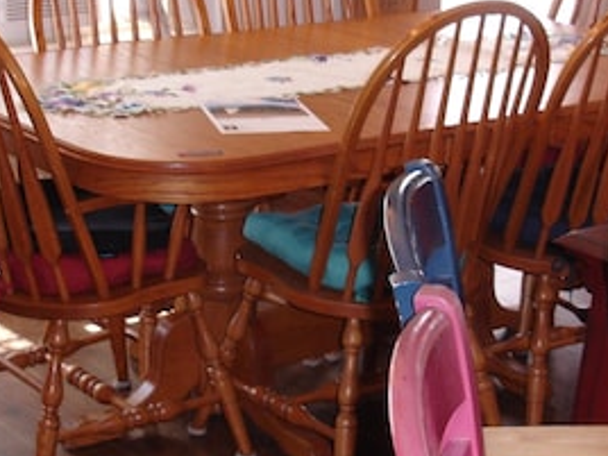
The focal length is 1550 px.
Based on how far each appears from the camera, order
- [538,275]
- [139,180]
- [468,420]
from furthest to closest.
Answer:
[538,275]
[139,180]
[468,420]

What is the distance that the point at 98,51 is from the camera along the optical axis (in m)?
3.39

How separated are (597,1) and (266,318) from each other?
1.34m

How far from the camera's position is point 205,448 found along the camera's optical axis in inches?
124

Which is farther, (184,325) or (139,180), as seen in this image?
(184,325)

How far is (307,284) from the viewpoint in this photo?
2.86 m

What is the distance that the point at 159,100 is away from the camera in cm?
298

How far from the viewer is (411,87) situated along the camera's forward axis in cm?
309

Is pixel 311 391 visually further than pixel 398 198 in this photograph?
Yes

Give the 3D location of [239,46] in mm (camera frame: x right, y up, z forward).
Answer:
(-145, 407, 3484)

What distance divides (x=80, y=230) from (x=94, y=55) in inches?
29.0

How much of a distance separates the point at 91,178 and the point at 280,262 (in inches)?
19.4

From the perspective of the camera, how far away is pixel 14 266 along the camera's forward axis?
2815 mm

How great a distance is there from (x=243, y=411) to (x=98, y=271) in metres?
0.61

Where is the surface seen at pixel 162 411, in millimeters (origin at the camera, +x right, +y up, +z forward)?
(-274, -355, 3019)

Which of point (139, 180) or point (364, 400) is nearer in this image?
point (139, 180)

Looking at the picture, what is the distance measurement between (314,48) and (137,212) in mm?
842

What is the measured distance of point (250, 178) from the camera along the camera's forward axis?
8.65ft

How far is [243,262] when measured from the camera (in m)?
2.99

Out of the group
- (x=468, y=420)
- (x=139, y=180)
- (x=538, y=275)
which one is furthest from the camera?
(x=538, y=275)

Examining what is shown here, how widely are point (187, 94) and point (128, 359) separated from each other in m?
0.74

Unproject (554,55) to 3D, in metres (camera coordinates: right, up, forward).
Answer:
(0.56, 0.38, 3.44)

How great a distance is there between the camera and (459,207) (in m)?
2.81
